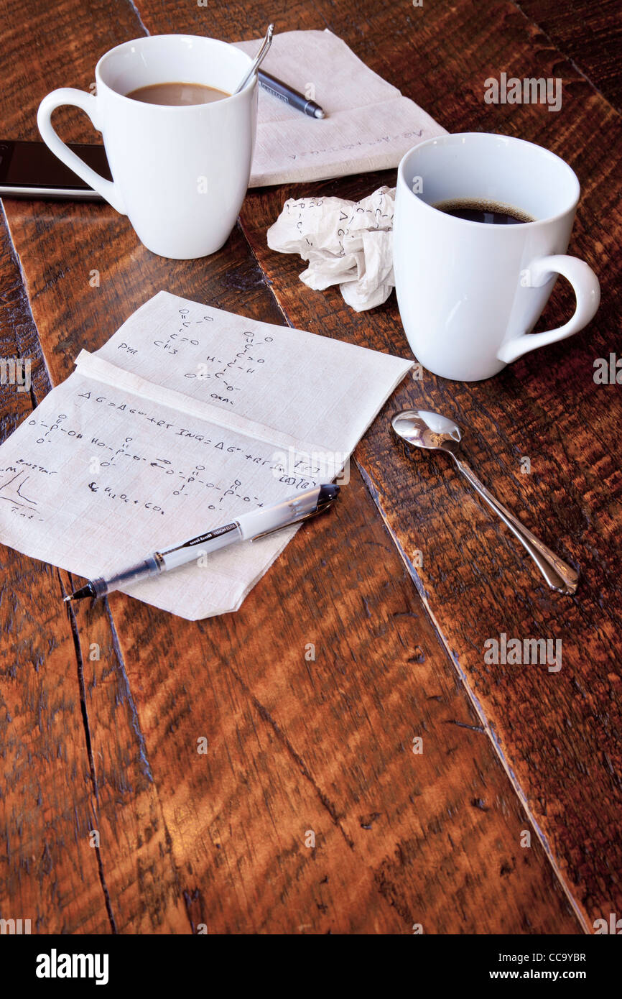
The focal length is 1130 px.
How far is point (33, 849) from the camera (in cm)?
42.4
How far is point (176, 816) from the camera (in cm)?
43.1
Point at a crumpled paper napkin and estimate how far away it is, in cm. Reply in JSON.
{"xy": [342, 244], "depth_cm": 61.2}
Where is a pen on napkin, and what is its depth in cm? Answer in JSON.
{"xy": [215, 538], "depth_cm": 49.4}
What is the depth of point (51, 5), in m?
0.825
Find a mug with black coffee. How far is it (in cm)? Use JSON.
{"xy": [483, 251], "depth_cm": 50.6}
